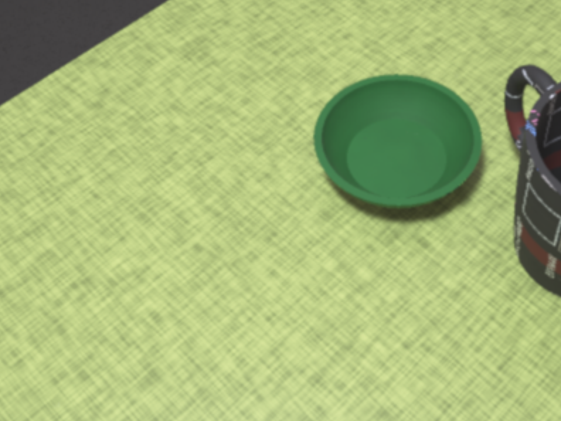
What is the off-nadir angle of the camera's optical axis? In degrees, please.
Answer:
35
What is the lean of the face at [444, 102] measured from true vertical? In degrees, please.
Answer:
29
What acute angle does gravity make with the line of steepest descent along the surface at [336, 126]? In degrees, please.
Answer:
35
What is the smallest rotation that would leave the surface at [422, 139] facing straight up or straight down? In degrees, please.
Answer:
0
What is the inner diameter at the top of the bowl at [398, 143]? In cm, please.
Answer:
8.0
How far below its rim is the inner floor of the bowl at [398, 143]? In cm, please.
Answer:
1.8
